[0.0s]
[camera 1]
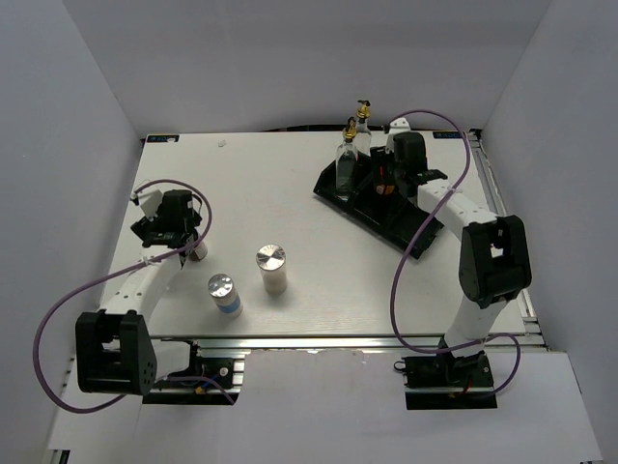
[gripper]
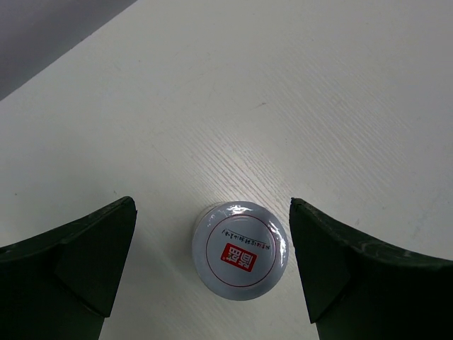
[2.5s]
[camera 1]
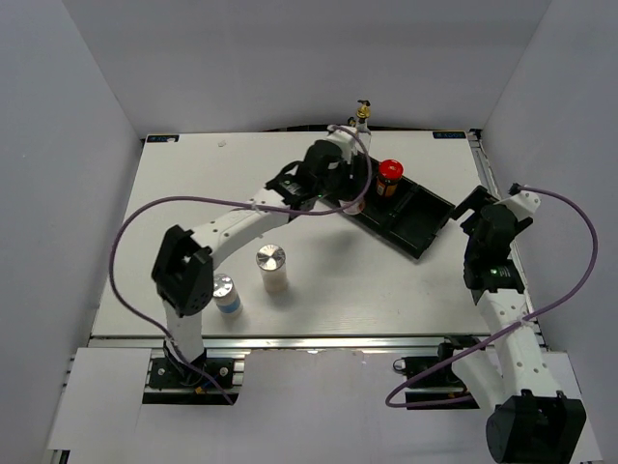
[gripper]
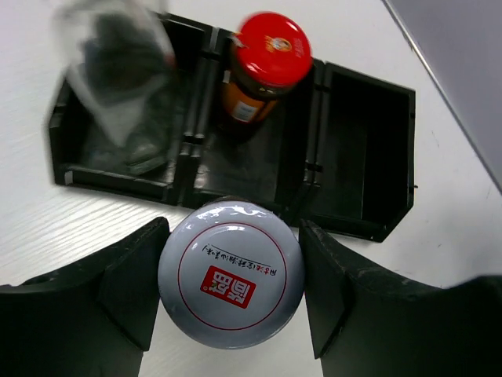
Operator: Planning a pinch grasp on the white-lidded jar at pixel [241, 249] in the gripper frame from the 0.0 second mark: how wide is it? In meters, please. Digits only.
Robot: 0.060
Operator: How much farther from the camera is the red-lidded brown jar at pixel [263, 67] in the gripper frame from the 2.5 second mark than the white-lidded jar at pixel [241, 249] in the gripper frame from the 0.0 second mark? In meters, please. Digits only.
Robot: 0.073
